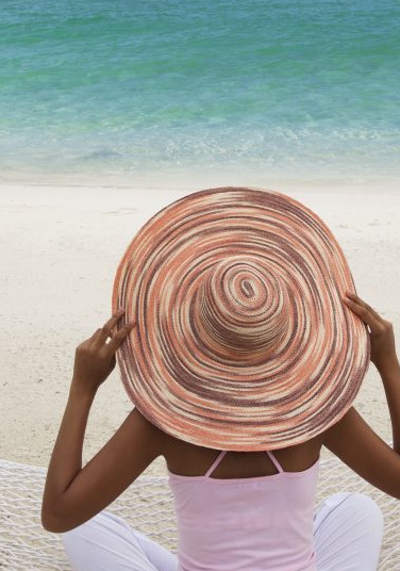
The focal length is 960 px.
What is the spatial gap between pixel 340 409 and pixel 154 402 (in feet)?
0.85

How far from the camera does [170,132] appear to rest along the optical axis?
792cm

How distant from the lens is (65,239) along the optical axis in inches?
169

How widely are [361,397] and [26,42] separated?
10473mm

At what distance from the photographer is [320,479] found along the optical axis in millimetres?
2208

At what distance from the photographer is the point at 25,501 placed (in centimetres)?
211

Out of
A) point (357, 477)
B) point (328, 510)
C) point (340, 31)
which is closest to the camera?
point (328, 510)

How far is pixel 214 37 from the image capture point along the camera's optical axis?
41.5 ft

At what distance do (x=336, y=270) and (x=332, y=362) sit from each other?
0.15 m

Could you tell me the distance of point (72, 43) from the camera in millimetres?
12467

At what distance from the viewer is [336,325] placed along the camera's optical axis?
141 centimetres

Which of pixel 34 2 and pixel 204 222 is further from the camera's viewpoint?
pixel 34 2

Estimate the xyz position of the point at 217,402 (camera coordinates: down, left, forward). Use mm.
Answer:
(161, -25, 1355)

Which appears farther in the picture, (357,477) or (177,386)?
(357,477)

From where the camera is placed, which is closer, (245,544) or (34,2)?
(245,544)

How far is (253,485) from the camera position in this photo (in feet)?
4.53

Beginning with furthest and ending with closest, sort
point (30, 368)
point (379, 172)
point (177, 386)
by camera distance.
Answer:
point (379, 172) → point (30, 368) → point (177, 386)

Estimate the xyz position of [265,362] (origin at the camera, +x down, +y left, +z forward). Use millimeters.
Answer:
(108, -93, 1372)

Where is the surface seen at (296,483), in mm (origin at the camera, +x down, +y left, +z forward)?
(278, -137, 1390)

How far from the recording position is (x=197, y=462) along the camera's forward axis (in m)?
1.38

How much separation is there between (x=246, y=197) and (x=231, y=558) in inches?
20.7

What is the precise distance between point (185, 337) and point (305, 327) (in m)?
0.17

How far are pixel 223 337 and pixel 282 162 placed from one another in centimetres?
573
